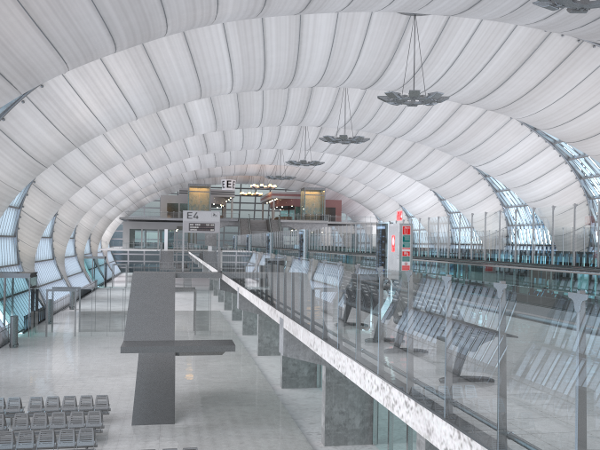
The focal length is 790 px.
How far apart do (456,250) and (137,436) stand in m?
11.8

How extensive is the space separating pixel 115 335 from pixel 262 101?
901 inches

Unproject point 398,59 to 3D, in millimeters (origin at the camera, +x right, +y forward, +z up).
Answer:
(6029, 48141, 10124)

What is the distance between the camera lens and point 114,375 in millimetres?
36981

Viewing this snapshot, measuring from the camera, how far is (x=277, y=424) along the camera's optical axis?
27131mm

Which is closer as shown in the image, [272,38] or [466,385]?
[466,385]

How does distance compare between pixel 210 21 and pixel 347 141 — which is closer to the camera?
pixel 210 21

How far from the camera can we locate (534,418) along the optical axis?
4.27 meters

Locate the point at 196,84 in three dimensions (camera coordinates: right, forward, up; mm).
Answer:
(-6168, 48004, 8416)

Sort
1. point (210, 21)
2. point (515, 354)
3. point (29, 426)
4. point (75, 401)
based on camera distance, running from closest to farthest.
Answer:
point (515, 354) → point (29, 426) → point (75, 401) → point (210, 21)

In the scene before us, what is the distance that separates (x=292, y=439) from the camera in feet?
82.1

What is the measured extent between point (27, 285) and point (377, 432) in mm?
33773

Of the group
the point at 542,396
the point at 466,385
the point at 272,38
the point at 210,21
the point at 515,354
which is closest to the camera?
the point at 542,396

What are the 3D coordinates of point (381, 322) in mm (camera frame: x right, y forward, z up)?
(785, 7549, -943)

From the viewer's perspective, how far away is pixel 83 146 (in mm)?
62590

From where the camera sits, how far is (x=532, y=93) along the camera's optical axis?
1991 inches

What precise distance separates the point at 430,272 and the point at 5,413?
15.7m

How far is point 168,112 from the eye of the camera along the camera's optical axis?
63.0m

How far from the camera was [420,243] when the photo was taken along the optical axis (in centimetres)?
2660

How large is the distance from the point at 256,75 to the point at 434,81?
458 inches

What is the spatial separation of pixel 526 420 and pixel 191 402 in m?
27.7

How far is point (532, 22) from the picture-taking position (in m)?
36.9

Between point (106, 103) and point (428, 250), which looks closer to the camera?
point (428, 250)
